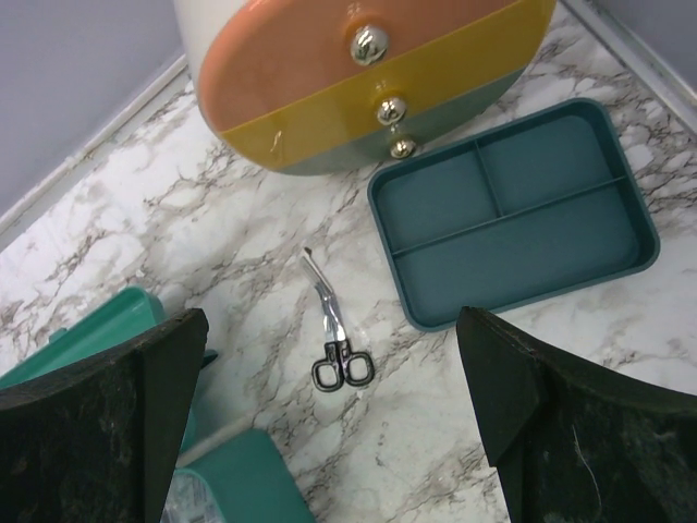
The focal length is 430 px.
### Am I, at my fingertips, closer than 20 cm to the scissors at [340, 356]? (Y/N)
N

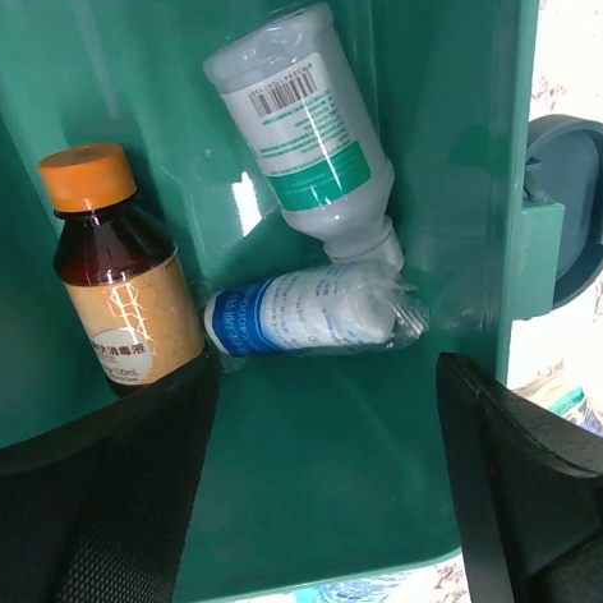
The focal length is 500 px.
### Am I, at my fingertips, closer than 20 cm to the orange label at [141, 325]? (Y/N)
Y

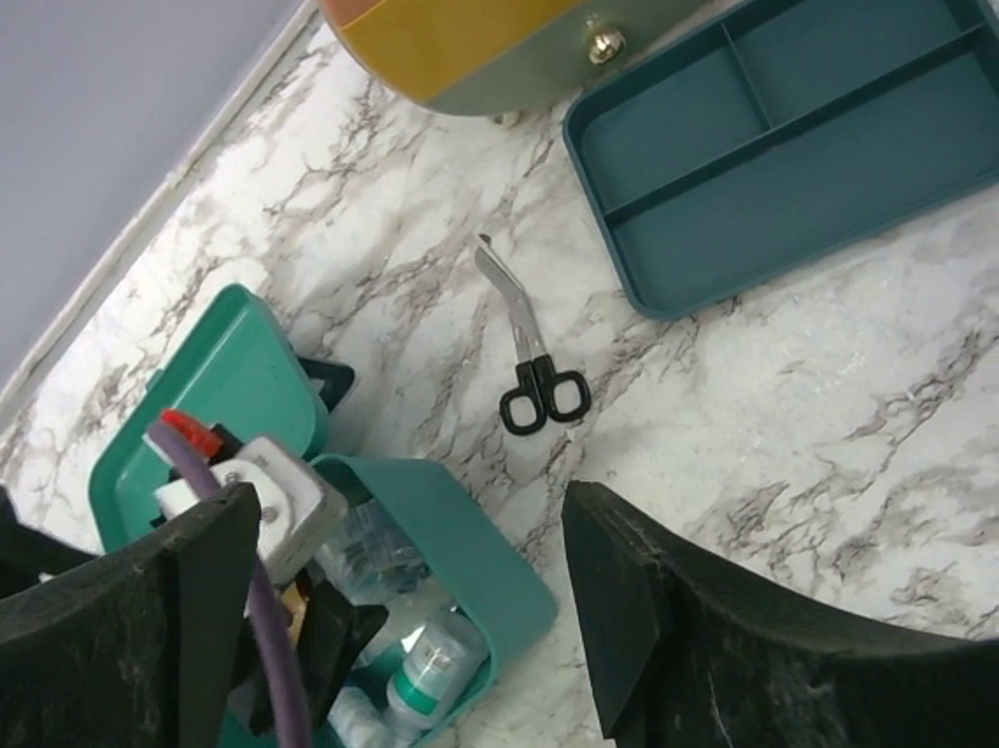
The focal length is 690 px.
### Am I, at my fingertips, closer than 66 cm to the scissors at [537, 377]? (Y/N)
Y

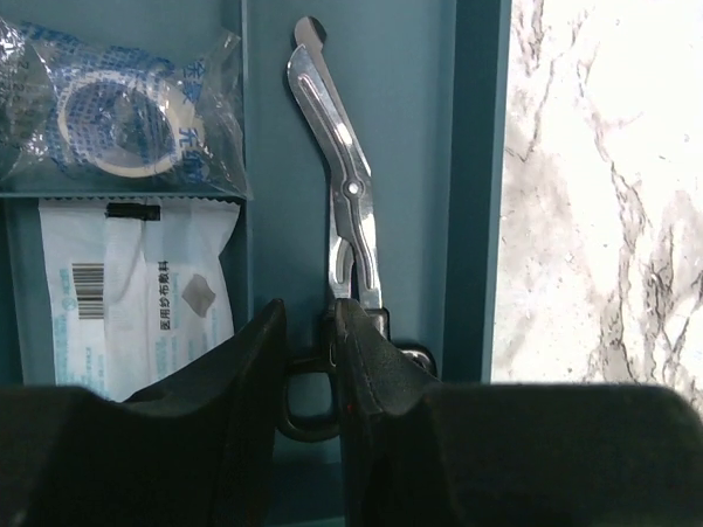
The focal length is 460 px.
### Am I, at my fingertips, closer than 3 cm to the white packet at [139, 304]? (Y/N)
N

